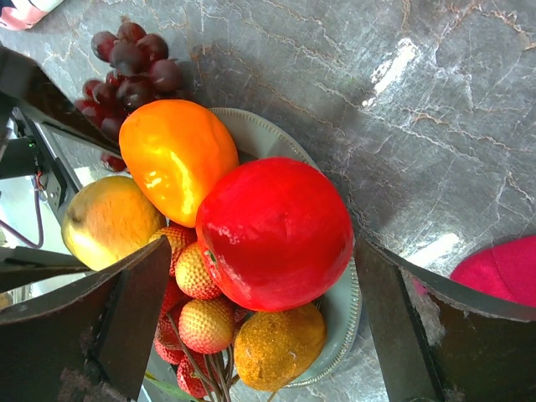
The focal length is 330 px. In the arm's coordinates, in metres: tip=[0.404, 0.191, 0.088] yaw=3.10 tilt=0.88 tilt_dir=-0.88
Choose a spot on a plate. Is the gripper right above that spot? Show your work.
Plate: at (260, 138)
Spot straight below the gripper: (262, 247)
Error right in the picture ≈ -0.047 m
Error up in the picture ≈ 0.044 m
Picture right, in the arm's axes = (cos(yaw), sin(yaw)) = (cos(3.10), sin(3.10)) = (-0.999, 0.042)
Picture up, in the arm's axes = (-sin(yaw), cos(yaw)) = (-0.042, -0.999)
Move = error right * picture right + error up * picture up = -0.047 * (-0.999, 0.042) + 0.044 * (-0.042, -0.999) = (0.045, -0.046) m
Goal = tip + move = (0.404, 0.191) + (0.045, -0.046) = (0.449, 0.145) m
Distance to move = sqrt(0.045^2 + (-0.046)^2) = 0.064 m
Lined up (within 0.02 m)? 0.064 >= 0.02, so no
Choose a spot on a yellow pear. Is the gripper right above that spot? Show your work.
Yellow pear: at (110, 219)
Spot straight below the gripper: (262, 247)
Error right in the picture ≈ -0.139 m
Error up in the picture ≈ -0.014 m, ignoring height (the point only appears above the landing spot because of the viewpoint)
Picture right, in the arm's axes = (cos(yaw), sin(yaw)) = (cos(3.10), sin(3.10)) = (-0.999, 0.042)
Picture up, in the arm's axes = (-sin(yaw), cos(yaw)) = (-0.042, -0.999)
Move = error right * picture right + error up * picture up = -0.139 * (-0.999, 0.042) + (-0.014) * (-0.042, -0.999) = (0.139, 0.008) m
Goal = tip + move = (0.404, 0.191) + (0.139, 0.008) = (0.543, 0.199) m
Distance to move = sqrt(0.139^2 + 0.008^2) = 0.139 m
Lined up (within 0.02 m)? 0.139 >= 0.02, so no
